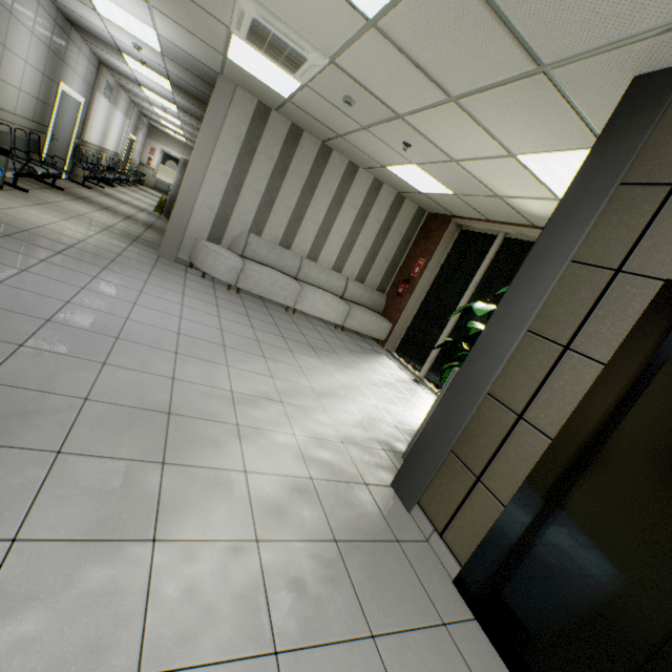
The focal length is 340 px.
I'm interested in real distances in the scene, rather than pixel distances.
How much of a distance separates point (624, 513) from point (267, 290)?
584 cm

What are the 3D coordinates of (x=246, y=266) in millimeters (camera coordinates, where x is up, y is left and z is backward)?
(1289, 1657, -6203)

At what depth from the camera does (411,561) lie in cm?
214

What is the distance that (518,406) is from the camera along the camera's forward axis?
2.14 meters

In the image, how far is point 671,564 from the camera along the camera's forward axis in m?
1.48

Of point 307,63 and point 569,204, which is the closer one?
point 569,204

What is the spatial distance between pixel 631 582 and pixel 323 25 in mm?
4538

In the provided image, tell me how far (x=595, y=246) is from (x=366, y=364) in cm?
419

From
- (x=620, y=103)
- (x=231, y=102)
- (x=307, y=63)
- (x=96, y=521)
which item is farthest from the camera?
(x=231, y=102)

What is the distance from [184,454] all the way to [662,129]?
3.41m

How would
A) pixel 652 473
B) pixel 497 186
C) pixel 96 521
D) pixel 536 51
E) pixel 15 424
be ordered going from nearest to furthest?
pixel 96 521
pixel 652 473
pixel 15 424
pixel 536 51
pixel 497 186

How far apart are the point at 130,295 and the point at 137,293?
0.16m

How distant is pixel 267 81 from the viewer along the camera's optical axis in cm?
498

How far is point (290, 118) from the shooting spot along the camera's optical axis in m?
6.12

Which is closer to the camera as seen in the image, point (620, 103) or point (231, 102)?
point (620, 103)

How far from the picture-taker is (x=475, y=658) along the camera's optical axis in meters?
1.72

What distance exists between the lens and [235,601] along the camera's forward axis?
4.80 feet

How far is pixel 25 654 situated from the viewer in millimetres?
1050

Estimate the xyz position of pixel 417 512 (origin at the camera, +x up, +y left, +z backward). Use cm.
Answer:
(-133, -61, -253)

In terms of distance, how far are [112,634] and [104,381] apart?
1.65 metres

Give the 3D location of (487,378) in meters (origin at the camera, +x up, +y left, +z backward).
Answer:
(-0.30, -1.06, -2.35)

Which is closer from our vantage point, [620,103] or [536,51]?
[620,103]

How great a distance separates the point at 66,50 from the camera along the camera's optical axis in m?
7.32
